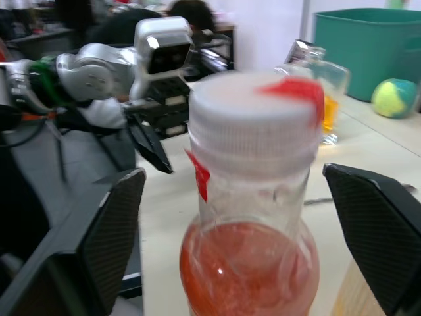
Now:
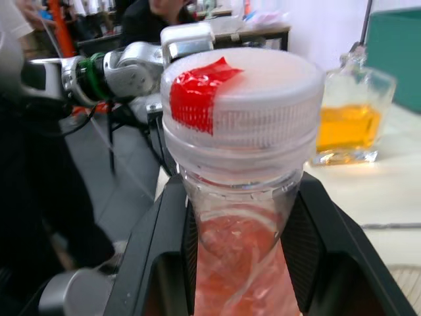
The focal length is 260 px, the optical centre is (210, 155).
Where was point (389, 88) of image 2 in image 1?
[343, 79]
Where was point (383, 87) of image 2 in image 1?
[338, 79]
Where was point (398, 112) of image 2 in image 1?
[344, 101]
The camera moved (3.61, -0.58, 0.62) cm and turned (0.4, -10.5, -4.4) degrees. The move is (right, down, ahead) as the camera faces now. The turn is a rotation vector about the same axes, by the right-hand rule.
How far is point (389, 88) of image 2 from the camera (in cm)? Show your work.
In image 1: (343, 79)
Lens distortion: small
With the camera's turn undone = (343, 79) rotated by (-0.4, 10.5, 4.4) degrees = (416, 85)
Shift in x = 416 - 389 = 27 px
Pixels from centre = 416 - 210 = 206 px
Depth = (focal length * move right - pixels from centre * move ahead) / shift = (260 * 3.61 - 206 * 0.62) / 27 = (938.6 - 127.72) / 27 = 810.88 / 27 = 30.0 cm
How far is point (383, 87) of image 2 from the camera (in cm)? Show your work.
In image 1: (338, 79)
Lens distortion: small
With the camera's turn undone = (338, 79) rotated by (-0.4, 10.5, 4.4) degrees = (410, 85)
Shift in x = 410 - 383 = 27 px
Pixels from centre = 410 - 210 = 200 px
Depth = (focal length * move right - pixels from centre * move ahead) / shift = (260 * 3.61 - 200 * 0.62) / 27 = (938.6 - 124) / 27 = 814.6 / 27 = 30.2 cm
